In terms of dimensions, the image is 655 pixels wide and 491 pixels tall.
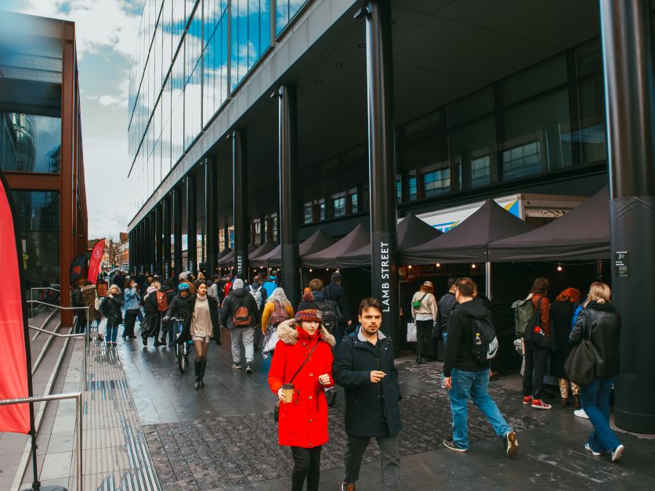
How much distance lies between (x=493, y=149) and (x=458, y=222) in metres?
4.47

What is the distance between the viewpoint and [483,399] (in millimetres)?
5257

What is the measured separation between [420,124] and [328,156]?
748 cm

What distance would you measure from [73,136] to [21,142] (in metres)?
2.53

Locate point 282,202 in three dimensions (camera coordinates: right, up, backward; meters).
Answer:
(-1.52, 1.46, -16.62)

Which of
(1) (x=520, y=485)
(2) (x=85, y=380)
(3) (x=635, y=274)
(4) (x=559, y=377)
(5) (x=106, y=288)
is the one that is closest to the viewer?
(1) (x=520, y=485)

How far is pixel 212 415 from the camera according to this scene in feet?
22.6

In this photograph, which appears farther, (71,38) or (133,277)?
(133,277)

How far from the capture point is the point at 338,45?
13.5 meters

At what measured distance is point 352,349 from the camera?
3941 millimetres

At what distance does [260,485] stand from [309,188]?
24511mm

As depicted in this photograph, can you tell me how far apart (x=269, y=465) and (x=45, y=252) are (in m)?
18.1

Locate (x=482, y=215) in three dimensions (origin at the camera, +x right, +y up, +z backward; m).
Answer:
(3.15, 0.61, -9.91)

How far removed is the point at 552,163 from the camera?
13.8m

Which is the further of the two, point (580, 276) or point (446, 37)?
point (446, 37)

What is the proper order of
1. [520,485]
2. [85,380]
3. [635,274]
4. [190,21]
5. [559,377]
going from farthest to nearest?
[190,21]
[85,380]
[559,377]
[635,274]
[520,485]

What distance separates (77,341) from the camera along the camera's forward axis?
13.9 m

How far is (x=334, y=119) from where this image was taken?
2008 centimetres

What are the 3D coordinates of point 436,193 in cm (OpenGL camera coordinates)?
(408, 196, -1823)

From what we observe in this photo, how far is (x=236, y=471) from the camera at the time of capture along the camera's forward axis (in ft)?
16.1

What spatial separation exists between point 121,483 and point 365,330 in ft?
9.30

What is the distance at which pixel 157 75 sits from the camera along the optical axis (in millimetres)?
43040

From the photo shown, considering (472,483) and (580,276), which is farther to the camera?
(580,276)
